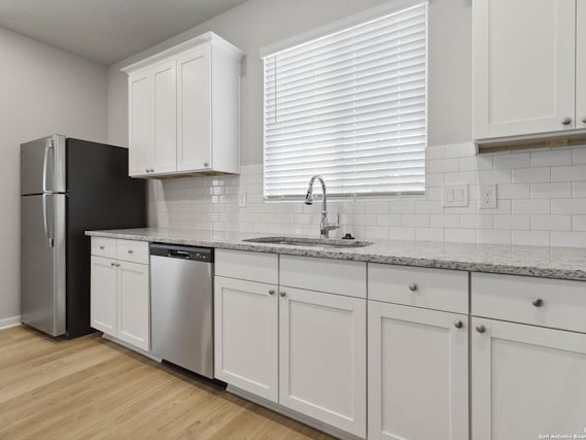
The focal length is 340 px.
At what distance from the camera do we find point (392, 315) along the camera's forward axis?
1.35 metres

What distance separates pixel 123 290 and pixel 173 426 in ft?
3.87

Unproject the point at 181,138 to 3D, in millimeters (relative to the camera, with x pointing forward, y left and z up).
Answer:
(2646, 869, 637)

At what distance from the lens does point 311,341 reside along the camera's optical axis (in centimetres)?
157

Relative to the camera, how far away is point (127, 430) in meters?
1.68

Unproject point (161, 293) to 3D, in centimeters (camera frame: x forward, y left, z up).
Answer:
(222, 87, -48)

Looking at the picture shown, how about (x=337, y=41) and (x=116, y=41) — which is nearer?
(x=337, y=41)

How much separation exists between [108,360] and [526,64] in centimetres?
303

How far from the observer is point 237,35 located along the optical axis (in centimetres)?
273

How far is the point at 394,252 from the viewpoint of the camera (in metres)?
1.39

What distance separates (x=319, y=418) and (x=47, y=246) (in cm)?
260

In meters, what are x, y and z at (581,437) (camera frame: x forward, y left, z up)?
(1.03, -0.90, -0.68)

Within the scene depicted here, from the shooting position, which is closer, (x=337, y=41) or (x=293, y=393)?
(x=293, y=393)

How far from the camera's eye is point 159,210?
3357 millimetres

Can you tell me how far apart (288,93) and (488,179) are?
58.0 inches

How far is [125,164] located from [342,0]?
7.76 ft

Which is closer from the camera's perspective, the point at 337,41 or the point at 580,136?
the point at 580,136

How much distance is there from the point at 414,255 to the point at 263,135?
166cm

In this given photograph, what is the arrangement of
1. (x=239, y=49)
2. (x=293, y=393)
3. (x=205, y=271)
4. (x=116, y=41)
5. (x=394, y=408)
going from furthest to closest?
(x=116, y=41)
(x=239, y=49)
(x=205, y=271)
(x=293, y=393)
(x=394, y=408)

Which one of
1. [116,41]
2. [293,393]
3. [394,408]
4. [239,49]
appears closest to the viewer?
[394,408]

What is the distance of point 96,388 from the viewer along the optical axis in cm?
207

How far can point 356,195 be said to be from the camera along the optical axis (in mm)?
2162

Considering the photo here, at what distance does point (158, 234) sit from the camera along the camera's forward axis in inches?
98.9
